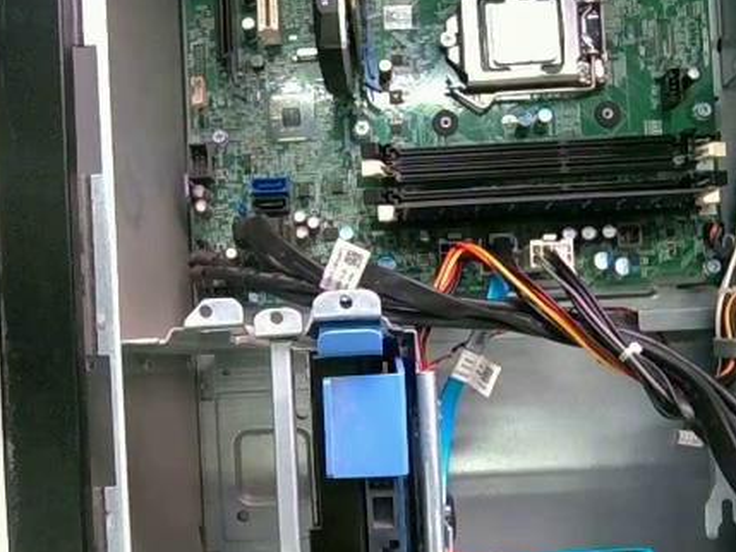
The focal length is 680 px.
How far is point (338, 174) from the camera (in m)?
0.314
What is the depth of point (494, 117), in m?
0.313
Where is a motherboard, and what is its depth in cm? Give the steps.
Location: (402, 98)
Edge pixels: (187, 114), (716, 114)
Span in pixels = 716 - 187 = 529 px
True span ~ 24.4 cm
Distance = focal length * true span / span in pixels = 680 * 24.4 / 529 = 31.4 cm
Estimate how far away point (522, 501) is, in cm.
32.9
